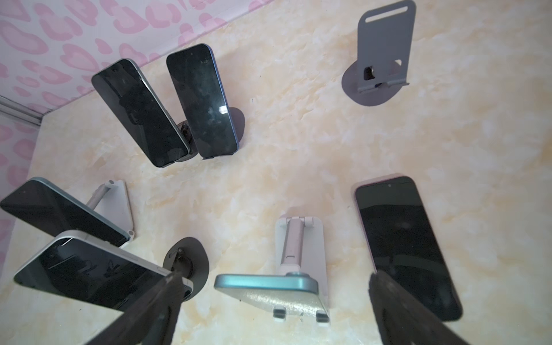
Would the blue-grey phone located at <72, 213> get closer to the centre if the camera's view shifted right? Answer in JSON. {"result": "no"}
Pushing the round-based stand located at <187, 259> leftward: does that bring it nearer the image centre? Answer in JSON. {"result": "no"}
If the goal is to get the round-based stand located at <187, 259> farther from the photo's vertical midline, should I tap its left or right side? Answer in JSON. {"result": "right"}
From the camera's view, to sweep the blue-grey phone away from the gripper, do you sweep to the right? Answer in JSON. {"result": "no"}
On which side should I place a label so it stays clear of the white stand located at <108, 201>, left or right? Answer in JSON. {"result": "right"}
